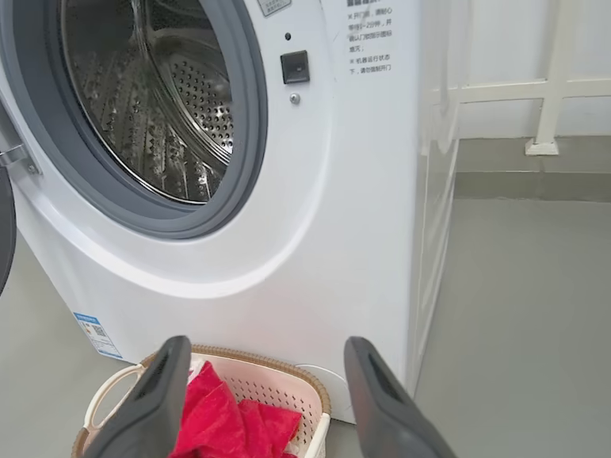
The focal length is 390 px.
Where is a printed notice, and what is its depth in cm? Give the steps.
Location: (369, 52)
Edge pixels: (347, 37), (392, 36)
Size in the image = √((392 − 347)² + (37 − 36)²) = 45 px
Real size ≈ 2.9 cm
Distance from the camera = focal length × real size / size in the image = 390 × 2.9 / 45 = 25.1 cm
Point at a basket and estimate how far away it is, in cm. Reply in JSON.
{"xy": [267, 381], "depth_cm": 51.5}
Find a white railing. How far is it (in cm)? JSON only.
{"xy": [556, 88], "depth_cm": 85.3}
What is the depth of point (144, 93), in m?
0.664
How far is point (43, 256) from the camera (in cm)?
63.7
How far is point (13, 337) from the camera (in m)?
0.934
